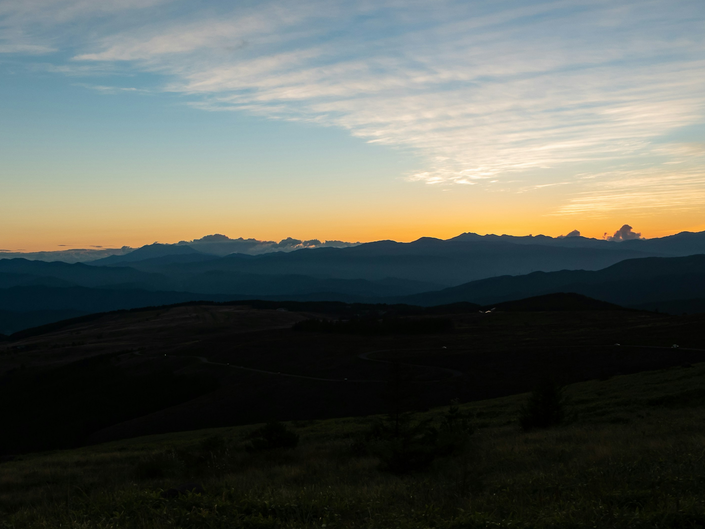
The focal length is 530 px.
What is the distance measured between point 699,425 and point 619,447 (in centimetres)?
574

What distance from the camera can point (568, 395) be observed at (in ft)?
101

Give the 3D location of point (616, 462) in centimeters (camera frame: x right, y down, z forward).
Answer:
(631, 476, 1217)

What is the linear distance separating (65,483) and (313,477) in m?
11.3

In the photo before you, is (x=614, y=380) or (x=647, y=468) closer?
(x=647, y=468)

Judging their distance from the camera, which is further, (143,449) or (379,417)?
(143,449)

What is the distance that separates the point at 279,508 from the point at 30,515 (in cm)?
493

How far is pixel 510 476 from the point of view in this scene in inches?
500

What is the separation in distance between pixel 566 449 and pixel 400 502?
828cm

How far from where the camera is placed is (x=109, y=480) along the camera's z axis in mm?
19603

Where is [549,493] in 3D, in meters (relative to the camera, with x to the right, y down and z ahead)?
(3.78, 4.40, 9.80)

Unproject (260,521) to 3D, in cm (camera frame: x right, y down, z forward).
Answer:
(-145, 411, 848)

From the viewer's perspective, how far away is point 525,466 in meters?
14.3

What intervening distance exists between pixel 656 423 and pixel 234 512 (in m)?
19.1

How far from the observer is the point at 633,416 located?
84.2 feet

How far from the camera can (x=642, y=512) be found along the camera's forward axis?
792cm

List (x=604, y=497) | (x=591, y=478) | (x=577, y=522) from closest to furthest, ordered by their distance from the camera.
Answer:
(x=577, y=522), (x=604, y=497), (x=591, y=478)

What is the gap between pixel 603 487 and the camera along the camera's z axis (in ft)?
32.6

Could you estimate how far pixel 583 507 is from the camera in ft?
27.6

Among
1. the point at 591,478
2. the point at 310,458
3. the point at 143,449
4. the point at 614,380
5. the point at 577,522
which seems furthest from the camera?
the point at 614,380

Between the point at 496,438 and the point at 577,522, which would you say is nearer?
the point at 577,522

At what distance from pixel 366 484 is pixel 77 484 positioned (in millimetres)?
11737

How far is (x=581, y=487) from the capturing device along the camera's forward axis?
10.2 m
